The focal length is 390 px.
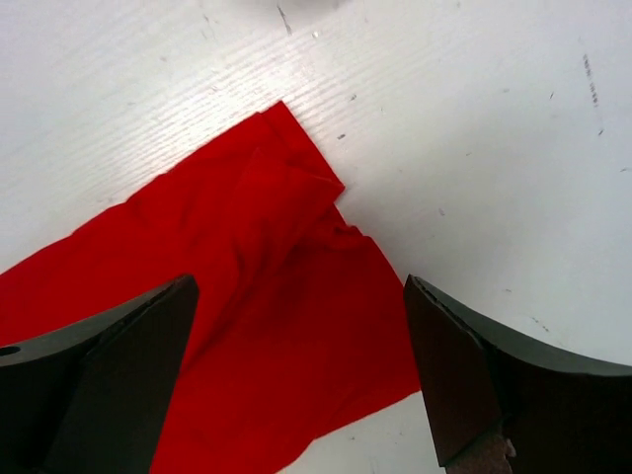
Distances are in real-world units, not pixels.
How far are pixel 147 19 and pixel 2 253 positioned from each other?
16.2 cm

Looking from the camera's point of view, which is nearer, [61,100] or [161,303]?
[161,303]

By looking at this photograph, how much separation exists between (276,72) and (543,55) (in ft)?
0.485

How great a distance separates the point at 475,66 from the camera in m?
0.213

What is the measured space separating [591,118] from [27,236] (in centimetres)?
33.7

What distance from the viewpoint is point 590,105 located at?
217 mm

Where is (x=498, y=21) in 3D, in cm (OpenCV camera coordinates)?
(9.9, -12.1, 20.8)

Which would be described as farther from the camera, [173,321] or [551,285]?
[551,285]

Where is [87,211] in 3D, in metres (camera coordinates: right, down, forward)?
(-0.135, -0.018, 0.226)

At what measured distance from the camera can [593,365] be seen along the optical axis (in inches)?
2.72

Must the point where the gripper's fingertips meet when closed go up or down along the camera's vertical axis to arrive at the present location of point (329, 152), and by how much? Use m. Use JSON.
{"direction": "up", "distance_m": 0.068}

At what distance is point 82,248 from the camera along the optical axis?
22.8 centimetres

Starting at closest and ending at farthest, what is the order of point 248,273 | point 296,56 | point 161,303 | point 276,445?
1. point 161,303
2. point 296,56
3. point 248,273
4. point 276,445

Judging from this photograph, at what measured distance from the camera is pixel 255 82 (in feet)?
0.698

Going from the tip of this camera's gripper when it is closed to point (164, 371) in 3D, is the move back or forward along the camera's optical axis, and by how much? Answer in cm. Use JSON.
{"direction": "back", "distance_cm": 3.0}

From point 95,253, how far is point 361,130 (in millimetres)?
173

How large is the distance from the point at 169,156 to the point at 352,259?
0.122 metres

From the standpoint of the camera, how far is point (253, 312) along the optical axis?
23.8 cm

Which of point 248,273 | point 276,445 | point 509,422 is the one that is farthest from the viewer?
point 276,445

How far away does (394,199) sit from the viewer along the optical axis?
0.228 metres

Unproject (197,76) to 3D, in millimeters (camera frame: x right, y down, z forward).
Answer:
(-66, -92, 212)

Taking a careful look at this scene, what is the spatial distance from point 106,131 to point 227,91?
73mm

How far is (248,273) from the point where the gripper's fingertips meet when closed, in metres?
0.090

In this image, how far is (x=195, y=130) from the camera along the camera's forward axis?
218mm

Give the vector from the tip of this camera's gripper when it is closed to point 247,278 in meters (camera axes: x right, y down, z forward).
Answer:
(-0.035, 0.005, 0.084)

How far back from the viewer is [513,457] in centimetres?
7.3

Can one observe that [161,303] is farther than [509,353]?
Yes
